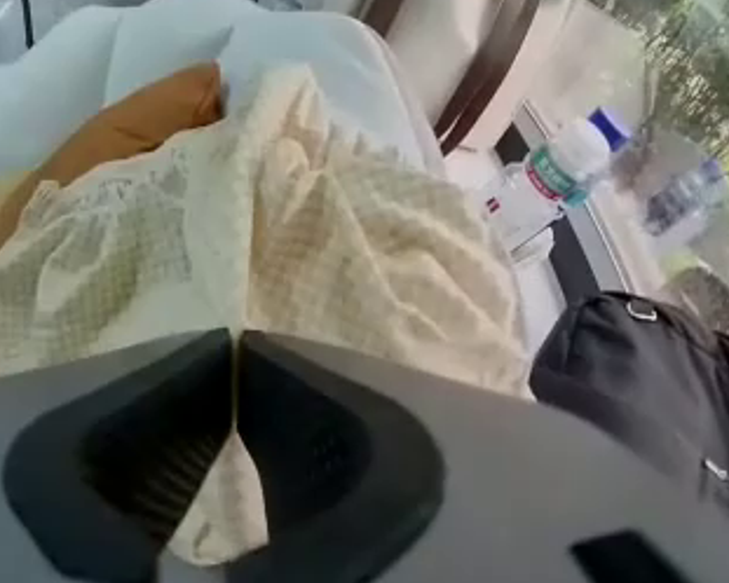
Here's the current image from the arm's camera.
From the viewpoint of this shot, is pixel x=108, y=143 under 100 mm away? no
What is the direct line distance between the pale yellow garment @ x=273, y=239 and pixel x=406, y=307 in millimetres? 61
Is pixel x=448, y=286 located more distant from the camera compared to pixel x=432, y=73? no
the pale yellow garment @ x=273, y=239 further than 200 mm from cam no
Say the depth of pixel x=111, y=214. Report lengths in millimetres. 173
